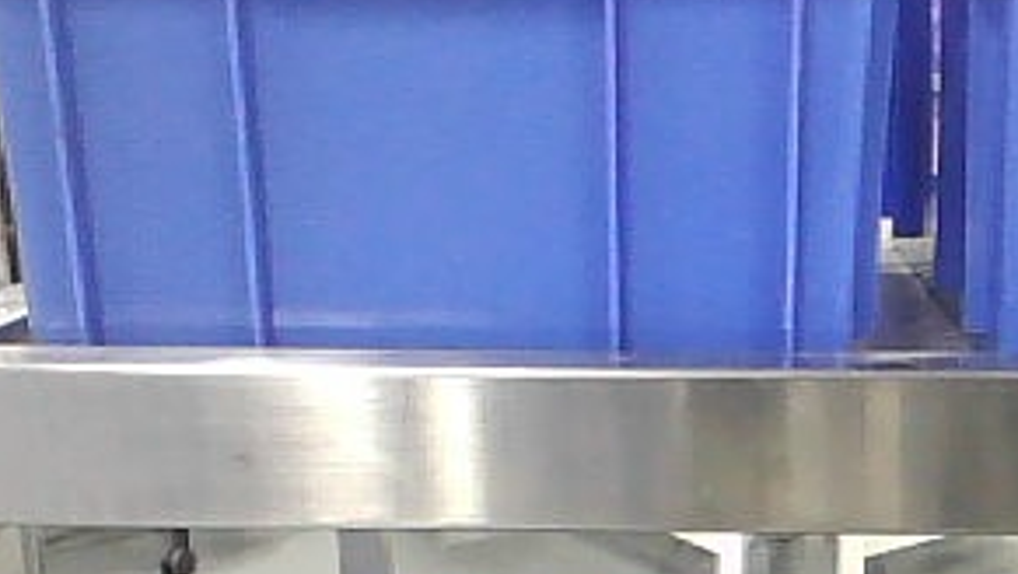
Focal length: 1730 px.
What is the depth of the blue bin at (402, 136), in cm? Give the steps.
Real span ≈ 31.8 cm
Endpoints: (8, 136), (879, 136)
Span in pixels = 879 - 8 = 871 px
Distance from the camera = focal length × real span / span in pixels = 1730 × 31.8 / 871 = 63.2 cm
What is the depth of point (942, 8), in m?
0.76
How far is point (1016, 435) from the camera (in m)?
0.59
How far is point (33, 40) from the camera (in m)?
0.62
